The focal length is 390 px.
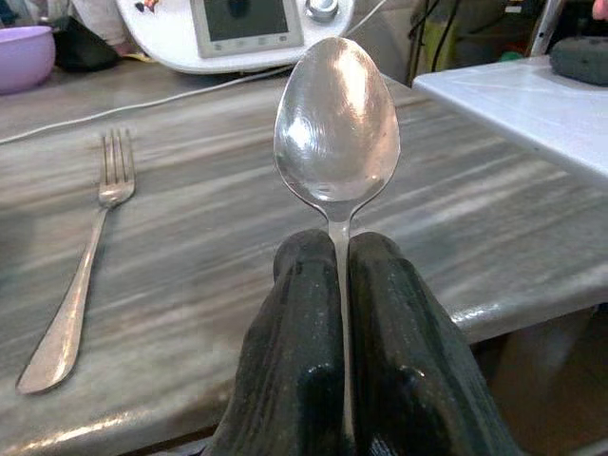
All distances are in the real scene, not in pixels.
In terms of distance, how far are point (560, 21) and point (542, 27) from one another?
17 mm

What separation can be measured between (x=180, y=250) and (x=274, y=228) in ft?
0.166

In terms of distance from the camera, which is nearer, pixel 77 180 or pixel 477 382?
pixel 477 382

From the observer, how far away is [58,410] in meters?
0.134

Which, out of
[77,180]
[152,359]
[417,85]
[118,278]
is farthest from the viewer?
[417,85]

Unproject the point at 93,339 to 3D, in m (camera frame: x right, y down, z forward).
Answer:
(-0.085, 0.048, 0.158)

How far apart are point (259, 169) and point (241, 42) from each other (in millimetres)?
243

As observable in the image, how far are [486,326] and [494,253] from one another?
0.041 m

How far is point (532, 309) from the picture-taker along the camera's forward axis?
15.8cm

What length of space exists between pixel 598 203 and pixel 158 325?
0.229 meters

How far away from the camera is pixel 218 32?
438 millimetres

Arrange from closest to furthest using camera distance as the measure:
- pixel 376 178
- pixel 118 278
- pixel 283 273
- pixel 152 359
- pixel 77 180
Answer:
1. pixel 283 273
2. pixel 376 178
3. pixel 152 359
4. pixel 118 278
5. pixel 77 180

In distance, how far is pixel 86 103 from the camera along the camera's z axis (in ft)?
1.442

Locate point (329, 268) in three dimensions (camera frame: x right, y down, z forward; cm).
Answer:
(0.6, 0.9, 8.0)

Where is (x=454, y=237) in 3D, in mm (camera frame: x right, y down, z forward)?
(76, 7, 192)

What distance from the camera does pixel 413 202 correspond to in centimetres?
21.9

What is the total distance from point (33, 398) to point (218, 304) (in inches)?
2.83

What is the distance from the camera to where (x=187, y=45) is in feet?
1.421

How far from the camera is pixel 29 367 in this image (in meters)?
0.149

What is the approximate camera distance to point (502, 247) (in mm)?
183

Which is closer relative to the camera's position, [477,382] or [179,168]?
[477,382]

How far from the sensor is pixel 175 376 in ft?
0.462

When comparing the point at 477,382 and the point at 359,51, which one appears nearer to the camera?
the point at 477,382
